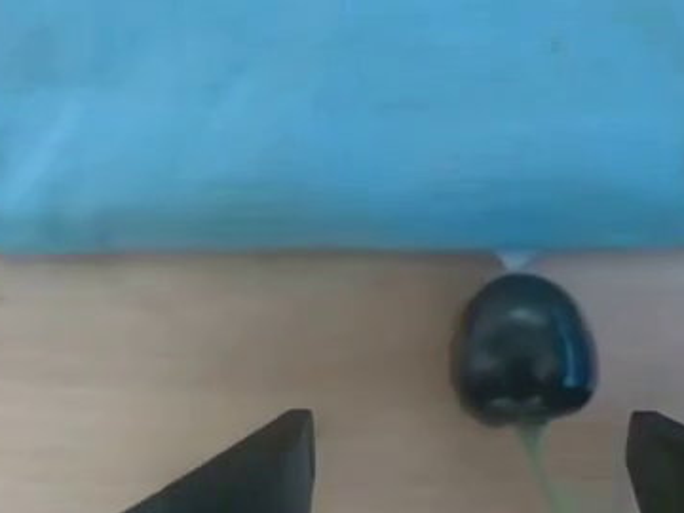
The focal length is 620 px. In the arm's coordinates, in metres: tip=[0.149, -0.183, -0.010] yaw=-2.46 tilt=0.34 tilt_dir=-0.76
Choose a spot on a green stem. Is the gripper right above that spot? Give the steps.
Green stem: pixel (534, 445)
Where the gripper would land: (485, 435)
Gap right in the image ≈ 0.009 m
Gap up in the image ≈ -0.001 m
Image right, in the arm's axes = (cos(yaw), sin(yaw)) = (cos(-2.46), sin(-2.46)) = (-0.777, -0.630)
Image up, in the arm's axes = (-sin(yaw), cos(yaw)) = (0.630, -0.777)
Move = gap right · image right + gap up · image up = 0.009 · (-0.777, -0.630) + (-0.001) · (0.630, -0.777) = (-0.008, -0.005) m
New position = tip + move = (0.149, -0.183) + (-0.008, -0.005) = (0.141, -0.188) m
Distance to move = √((-0.008)² + (-0.005)²) = 0.009 m
Lined up (within 0.02 m)? 0.009 < 0.02, so yes
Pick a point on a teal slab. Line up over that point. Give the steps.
Teal slab: pixel (333, 111)
Where the gripper would land: (485, 435)
Gap right in the image ≈ -0.027 m
Gap up in the image ≈ 0.058 m
Image right, in the arm's axes = (cos(yaw), sin(yaw)) = (cos(-2.46), sin(-2.46)) = (-0.777, -0.630)
Image up, in the arm's axes = (-sin(yaw), cos(yaw)) = (0.630, -0.777)
Move = gap right · image right + gap up · image up = -0.027 · (-0.777, -0.630) + 0.058 · (0.630, -0.777) = (0.058, -0.028) m
New position = tip + move = (0.149, -0.183) + (0.058, -0.028) = (0.207, -0.211) m
Distance to move = √(0.058² + (-0.028)²) = 0.064 m
Lined up to begin with (within 0.02 m)? 0.064 ≥ 0.02, so no
